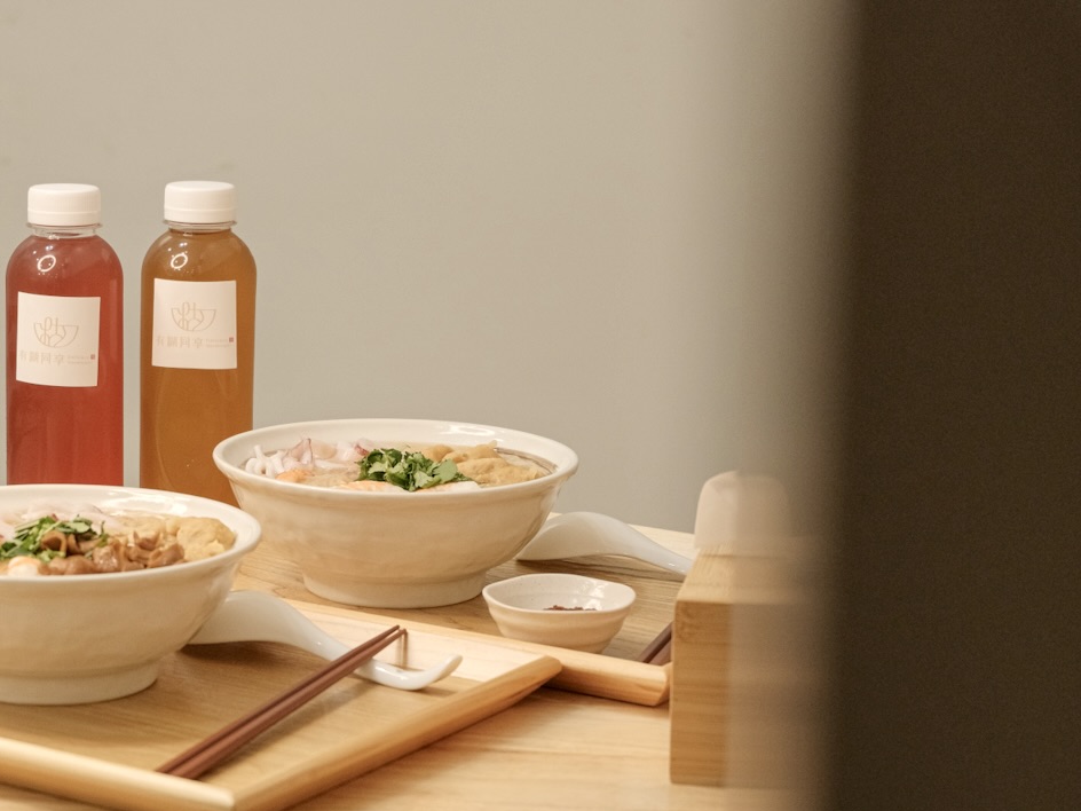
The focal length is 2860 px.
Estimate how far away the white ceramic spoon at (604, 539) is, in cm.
156.4
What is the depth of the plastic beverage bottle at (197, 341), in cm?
163.5
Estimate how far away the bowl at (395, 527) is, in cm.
151.2
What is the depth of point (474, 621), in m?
1.492
